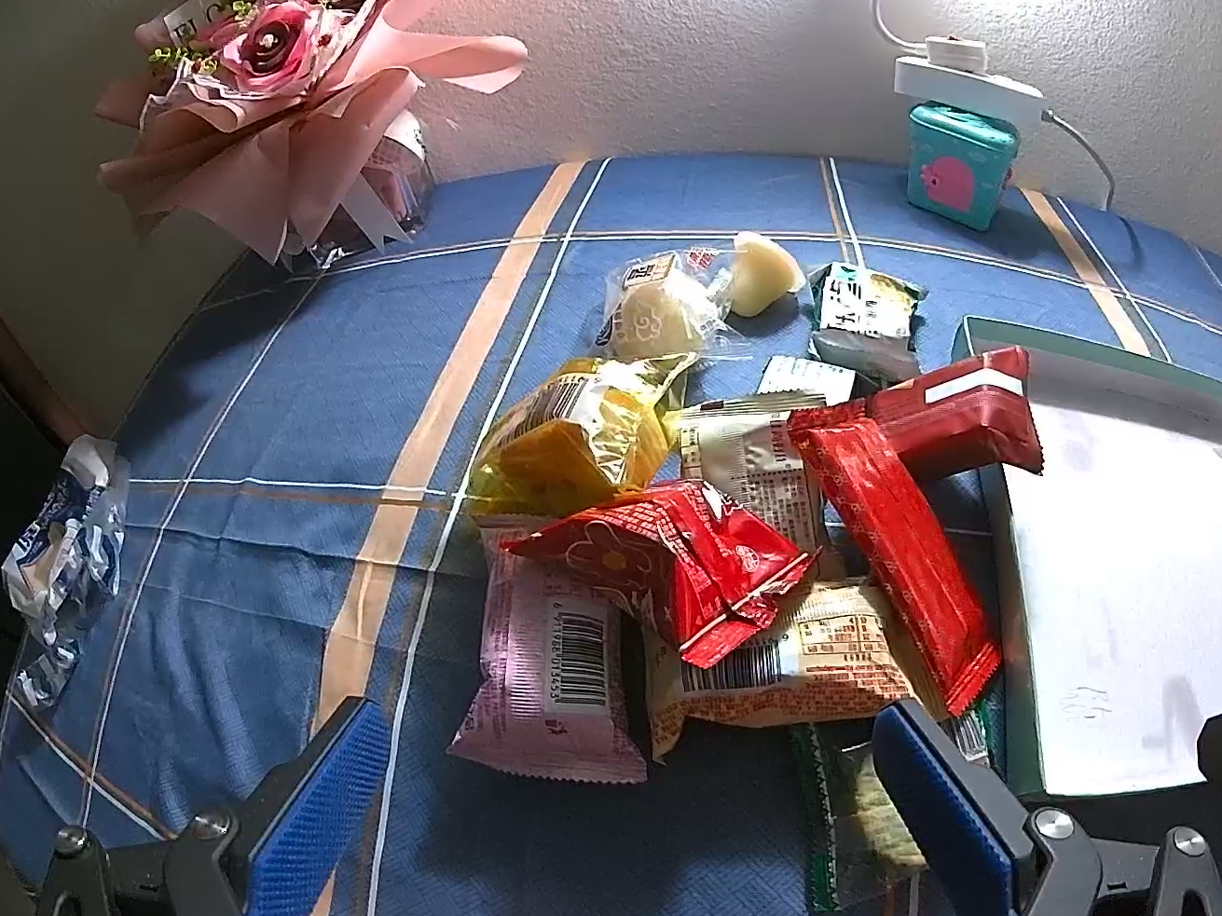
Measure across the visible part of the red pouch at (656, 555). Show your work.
Real size ≈ 5.0 cm
Opposite edges: (624, 608), (702, 482)
Size in pixels = √((702 − 624)² + (608 − 482)²) = 148 px
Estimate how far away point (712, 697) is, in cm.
17.1
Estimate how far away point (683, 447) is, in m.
0.216
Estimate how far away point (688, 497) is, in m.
0.178
